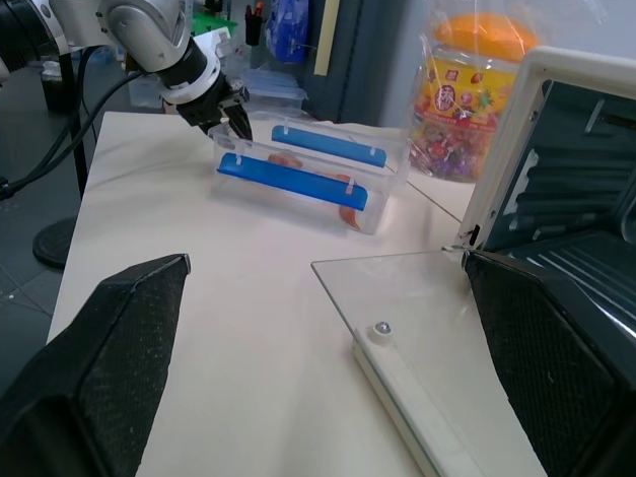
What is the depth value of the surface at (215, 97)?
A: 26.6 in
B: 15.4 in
B
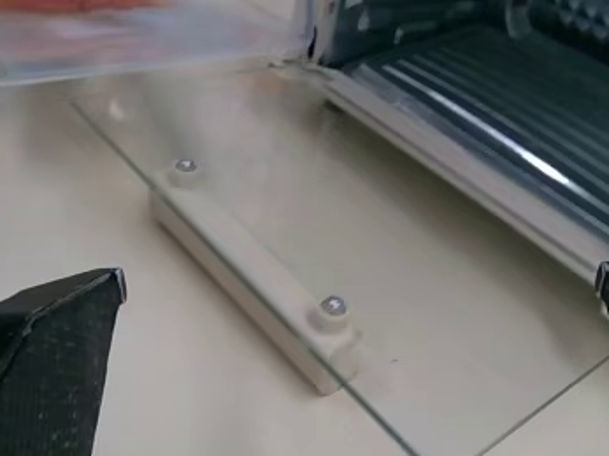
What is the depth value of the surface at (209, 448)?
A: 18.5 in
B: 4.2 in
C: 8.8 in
C
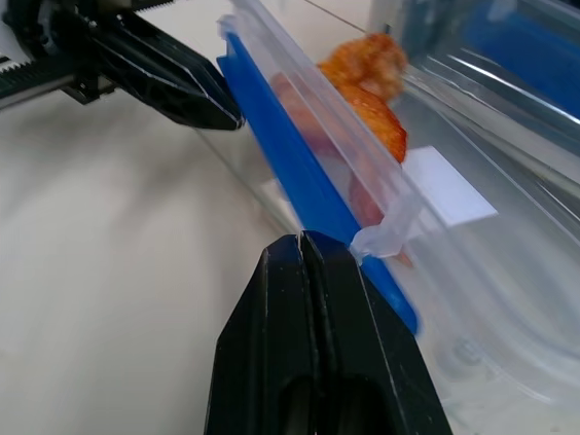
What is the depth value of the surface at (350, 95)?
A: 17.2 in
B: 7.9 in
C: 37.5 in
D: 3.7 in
B
